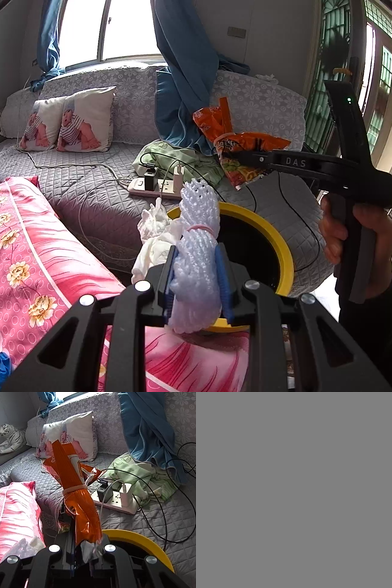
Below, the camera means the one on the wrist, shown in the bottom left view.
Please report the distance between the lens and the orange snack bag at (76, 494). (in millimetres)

120

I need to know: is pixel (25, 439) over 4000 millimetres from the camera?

No

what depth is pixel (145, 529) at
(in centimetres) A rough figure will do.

39

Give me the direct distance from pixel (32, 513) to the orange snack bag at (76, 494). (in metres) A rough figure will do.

0.49

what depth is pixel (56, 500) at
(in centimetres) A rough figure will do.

64

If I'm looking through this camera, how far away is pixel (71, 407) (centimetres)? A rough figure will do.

114

